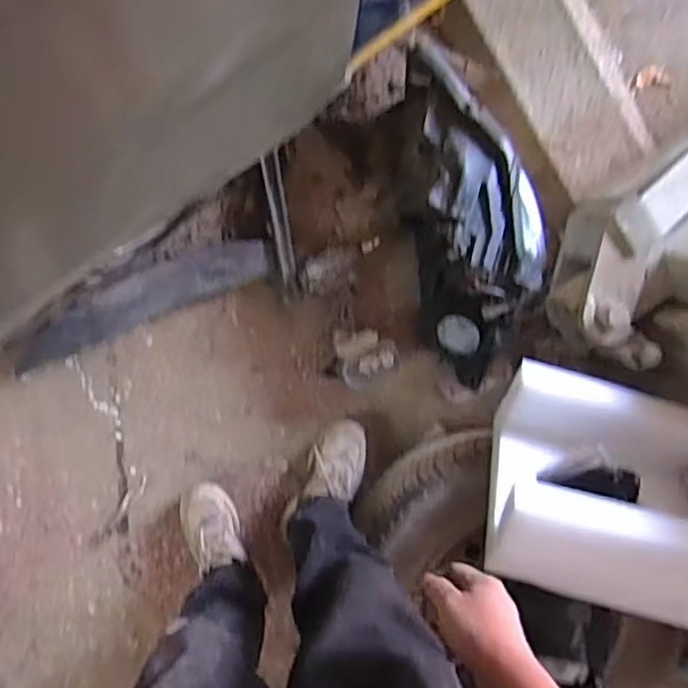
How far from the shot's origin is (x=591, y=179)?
4.043 feet

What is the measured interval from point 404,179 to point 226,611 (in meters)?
0.80

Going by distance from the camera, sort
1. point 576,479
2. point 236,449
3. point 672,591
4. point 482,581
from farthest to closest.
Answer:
point 236,449, point 576,479, point 672,591, point 482,581

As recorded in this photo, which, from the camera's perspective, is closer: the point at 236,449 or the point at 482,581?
the point at 482,581

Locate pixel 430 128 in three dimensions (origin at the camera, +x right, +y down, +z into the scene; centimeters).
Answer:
(14.4, -36.6, 108.3)

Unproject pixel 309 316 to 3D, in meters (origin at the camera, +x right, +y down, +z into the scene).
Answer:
(-0.071, -0.056, 1.245)

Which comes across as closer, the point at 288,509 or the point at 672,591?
the point at 672,591

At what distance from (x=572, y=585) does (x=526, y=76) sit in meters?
0.89

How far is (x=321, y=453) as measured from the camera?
49.29 inches

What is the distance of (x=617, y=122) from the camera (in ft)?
4.10

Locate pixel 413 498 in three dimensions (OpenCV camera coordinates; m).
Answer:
(0.114, 0.259, 1.104)

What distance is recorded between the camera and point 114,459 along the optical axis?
1.25 m

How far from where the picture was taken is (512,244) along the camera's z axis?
3.564 ft

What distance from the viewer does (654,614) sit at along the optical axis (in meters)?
0.92

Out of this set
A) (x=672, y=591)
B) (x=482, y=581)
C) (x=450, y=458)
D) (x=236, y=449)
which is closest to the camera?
(x=482, y=581)

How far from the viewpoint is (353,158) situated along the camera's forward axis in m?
1.22

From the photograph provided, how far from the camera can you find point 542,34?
1.22 meters

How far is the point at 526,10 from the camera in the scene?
1.20 meters

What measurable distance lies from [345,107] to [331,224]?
0.23 m

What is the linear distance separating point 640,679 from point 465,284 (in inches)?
29.83

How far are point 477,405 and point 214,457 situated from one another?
542 millimetres

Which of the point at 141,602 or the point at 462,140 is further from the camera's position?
the point at 141,602

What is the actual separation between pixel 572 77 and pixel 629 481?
75.3cm
